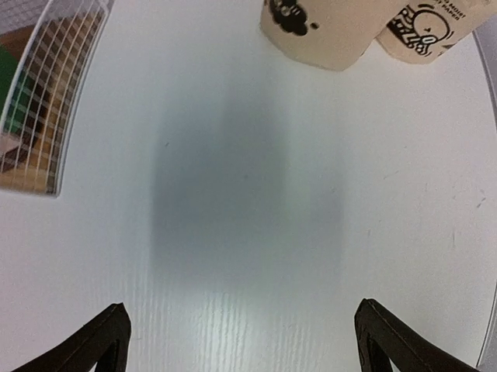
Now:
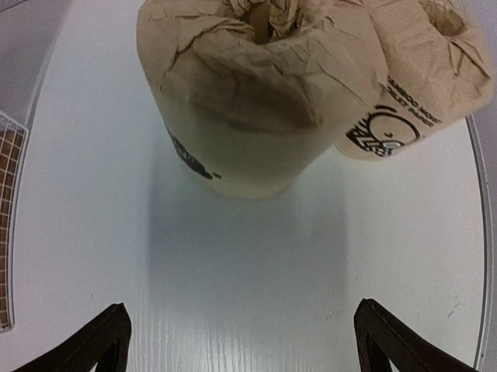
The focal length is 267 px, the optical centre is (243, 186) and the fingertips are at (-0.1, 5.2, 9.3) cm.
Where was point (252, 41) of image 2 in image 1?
out of view
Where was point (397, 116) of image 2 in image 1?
[434, 12]
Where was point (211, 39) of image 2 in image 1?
out of view
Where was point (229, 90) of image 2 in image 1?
out of view
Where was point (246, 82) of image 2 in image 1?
out of view
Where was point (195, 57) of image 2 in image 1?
out of view
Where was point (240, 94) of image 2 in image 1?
out of view
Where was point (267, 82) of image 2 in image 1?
out of view
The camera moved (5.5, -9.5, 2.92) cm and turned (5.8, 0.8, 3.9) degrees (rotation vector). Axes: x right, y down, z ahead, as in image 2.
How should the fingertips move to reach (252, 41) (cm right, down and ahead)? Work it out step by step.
In image 1: out of view, so can't triangulate
Depth ≈ 8.8 cm
Right of the camera ≈ 0.4 cm
Down from the camera ≈ -5.4 cm
From the fingertips = (right, down, depth) - fingertips = (0.4, -5.4, 8.8) - (-0.1, 5.2, 9.3) = (0.5, -10.6, -0.5) cm
Between the fingers? no
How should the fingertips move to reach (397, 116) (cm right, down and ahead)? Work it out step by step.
In image 1: (434, 12)
Lens distortion: too large to triangulate
Depth ≈ 12.9 cm
Right of the camera ≈ 8.6 cm
Down from the camera ≈ -3.9 cm
From the fingertips = (right, down, depth) - fingertips = (8.6, -3.9, 12.9) - (-0.1, 5.2, 9.3) = (8.7, -9.1, 3.6) cm
Between the fingers? no
